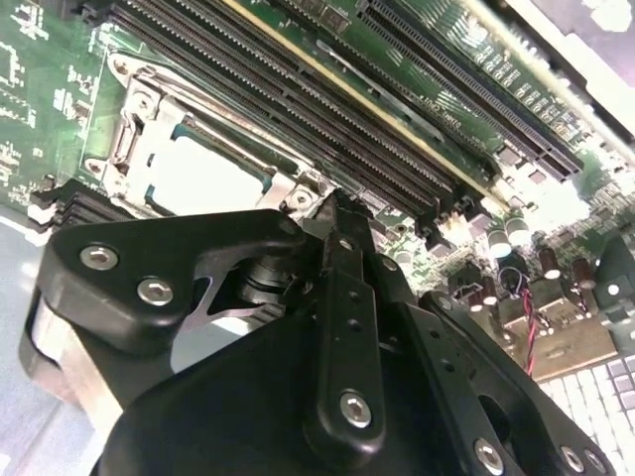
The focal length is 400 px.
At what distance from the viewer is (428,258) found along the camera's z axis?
182 millimetres

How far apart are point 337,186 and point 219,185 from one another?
0.048 metres

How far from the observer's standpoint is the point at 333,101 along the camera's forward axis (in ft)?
0.441

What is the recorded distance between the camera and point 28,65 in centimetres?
14.7

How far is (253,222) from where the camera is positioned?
10.5 centimetres

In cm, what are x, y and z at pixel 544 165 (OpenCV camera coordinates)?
(7.6, -2.4, 13.0)

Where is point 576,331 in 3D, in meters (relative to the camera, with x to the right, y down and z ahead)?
(0.113, 0.041, 0.168)

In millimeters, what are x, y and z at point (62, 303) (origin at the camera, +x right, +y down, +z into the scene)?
(-44, 12, 67)

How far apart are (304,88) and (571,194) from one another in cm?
10.7

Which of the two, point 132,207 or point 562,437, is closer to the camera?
point 562,437

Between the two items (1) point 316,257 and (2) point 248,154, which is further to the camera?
(2) point 248,154

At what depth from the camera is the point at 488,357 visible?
99 millimetres

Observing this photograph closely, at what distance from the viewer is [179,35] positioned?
0.127m

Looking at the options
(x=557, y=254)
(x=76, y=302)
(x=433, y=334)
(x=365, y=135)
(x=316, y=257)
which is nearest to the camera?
(x=76, y=302)

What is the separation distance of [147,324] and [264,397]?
0.023 m

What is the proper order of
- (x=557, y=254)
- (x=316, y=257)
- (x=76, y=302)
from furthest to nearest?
1. (x=557, y=254)
2. (x=316, y=257)
3. (x=76, y=302)

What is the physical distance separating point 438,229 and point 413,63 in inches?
2.39

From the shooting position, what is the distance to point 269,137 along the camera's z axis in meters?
0.149

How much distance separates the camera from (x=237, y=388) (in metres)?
0.064

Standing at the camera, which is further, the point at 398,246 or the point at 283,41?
the point at 398,246

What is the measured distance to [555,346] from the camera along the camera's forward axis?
0.173m

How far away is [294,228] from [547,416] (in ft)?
0.252

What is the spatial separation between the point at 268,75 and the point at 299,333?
9.0 centimetres
